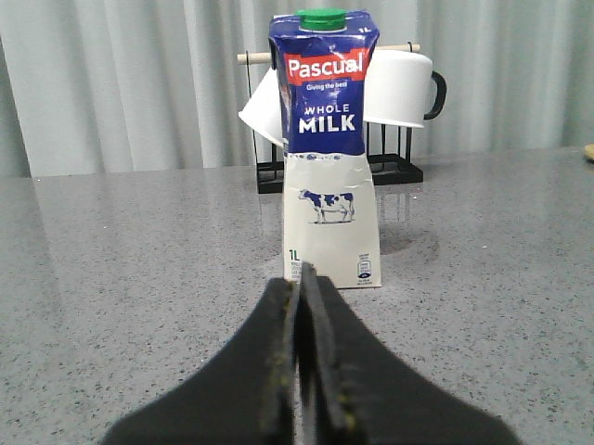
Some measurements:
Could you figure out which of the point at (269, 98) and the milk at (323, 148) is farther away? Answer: point at (269, 98)
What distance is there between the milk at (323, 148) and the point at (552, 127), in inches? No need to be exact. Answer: 25
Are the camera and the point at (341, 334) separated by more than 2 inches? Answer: Yep
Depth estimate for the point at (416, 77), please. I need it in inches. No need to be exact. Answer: 22
